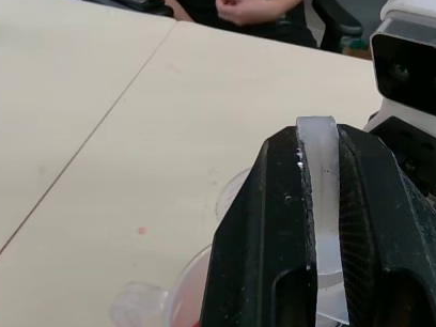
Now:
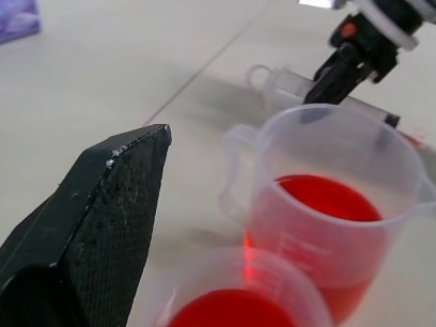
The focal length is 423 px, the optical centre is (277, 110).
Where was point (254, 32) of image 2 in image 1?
[143, 88]
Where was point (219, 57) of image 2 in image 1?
[101, 129]
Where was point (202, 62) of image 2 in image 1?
[79, 140]
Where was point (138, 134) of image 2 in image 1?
on the gripper
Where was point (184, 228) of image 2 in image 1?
out of view
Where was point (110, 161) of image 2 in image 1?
on the gripper
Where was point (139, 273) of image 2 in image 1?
on the gripper
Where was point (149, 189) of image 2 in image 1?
on the gripper
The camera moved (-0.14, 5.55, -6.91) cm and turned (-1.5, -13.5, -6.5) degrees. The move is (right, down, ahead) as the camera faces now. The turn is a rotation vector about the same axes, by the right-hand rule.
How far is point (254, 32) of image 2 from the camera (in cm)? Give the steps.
In image 1: (143, 88)
Lens distortion: small
Without the rotation = (143, 88) rotated by (1.5, 13.5, 6.5) degrees = (250, 69)
Disparity in y = 69 − 32 = 37 px
Pixels from centre = 69 − 110 = -41 px
Depth = (focal length × move down − pixels from centre × move ahead) ÷ disparity = (423 × 5.55 − (-41) × (-6.91)) ÷ 37 = (2347.65 − 283.31) ÷ 37 = 2064.34 ÷ 37 = 55.8 cm
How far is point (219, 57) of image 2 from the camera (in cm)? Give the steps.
In image 1: (101, 129)
Lens distortion: small
Without the rotation = (101, 129) rotated by (1.5, 13.5, 6.5) degrees = (209, 104)
Disparity in y = 104 − 57 = 47 px
Pixels from centre = 104 − 110 = -6 px
Depth = (focal length × move down − pixels from centre × move ahead) ÷ disparity = (423 × 5.55 − (-6) × (-6.91)) ÷ 47 = (2347.65 − 41.46) ÷ 47 = 2306.19 ÷ 47 = 49.1 cm
